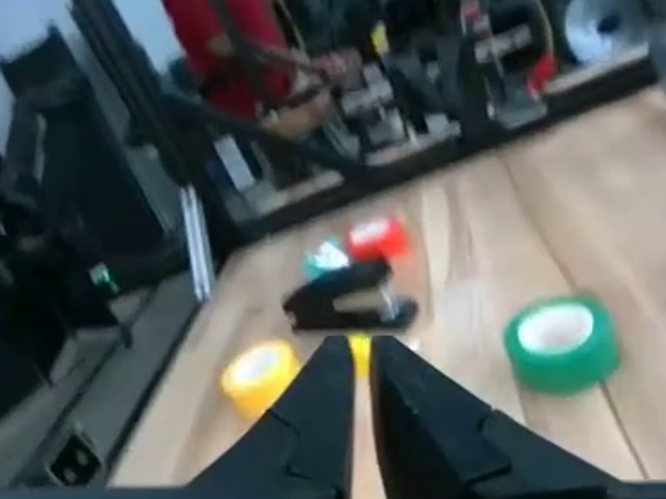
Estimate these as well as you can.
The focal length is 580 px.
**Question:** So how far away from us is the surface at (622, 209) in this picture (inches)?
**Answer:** 18.8in

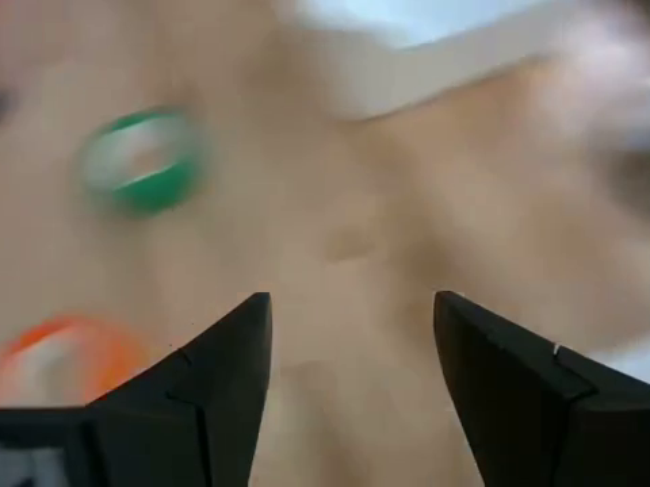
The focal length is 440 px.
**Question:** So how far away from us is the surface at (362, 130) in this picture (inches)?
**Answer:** 11.5in

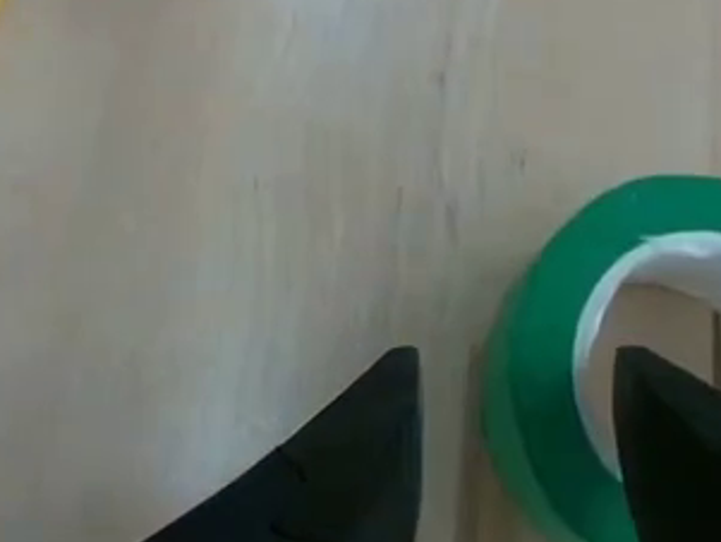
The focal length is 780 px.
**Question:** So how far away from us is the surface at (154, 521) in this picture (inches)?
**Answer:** 5.0in

